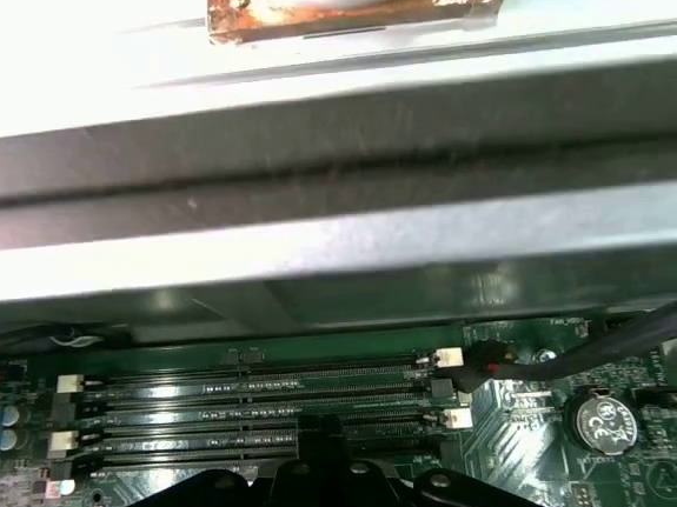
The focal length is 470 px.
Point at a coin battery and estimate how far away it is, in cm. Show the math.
Pixel: (605, 420)
Edges: (601, 391), (601, 453)
Size in the image = 453 - 391 = 62 px
Physical size ≈ 2.1 cm
Depth = focal length × physical size / size in the image = 470 × 2.1 / 62 = 15.9 cm
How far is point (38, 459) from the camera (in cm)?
18.6
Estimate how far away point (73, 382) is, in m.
0.175
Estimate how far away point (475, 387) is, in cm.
16.1
